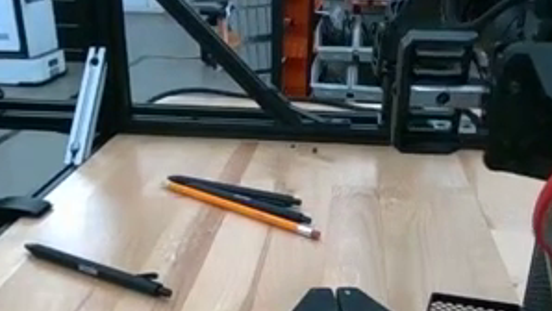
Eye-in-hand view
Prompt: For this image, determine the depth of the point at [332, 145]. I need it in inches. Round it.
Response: 28 inches or so.

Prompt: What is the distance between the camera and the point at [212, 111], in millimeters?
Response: Roughly 779 millimeters.

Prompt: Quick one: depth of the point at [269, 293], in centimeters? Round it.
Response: Somewhere near 42 centimeters.

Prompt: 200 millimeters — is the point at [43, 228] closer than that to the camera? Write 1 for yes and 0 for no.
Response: 0

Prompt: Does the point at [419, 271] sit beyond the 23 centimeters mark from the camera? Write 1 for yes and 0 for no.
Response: 1

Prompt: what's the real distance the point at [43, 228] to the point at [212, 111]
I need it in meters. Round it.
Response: Looks like 0.32 meters.

